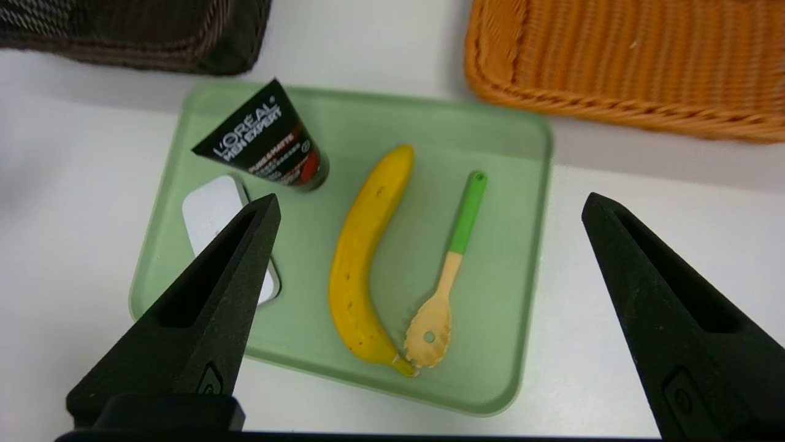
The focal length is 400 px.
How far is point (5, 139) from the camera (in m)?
0.48
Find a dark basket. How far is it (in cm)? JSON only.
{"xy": [162, 29], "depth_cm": 44.8}
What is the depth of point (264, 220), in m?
0.11
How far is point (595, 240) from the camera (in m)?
0.11
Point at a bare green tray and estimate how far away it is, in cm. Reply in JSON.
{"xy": [467, 137], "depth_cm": 37.5}
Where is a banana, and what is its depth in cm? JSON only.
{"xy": [360, 330], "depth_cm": 32.9}
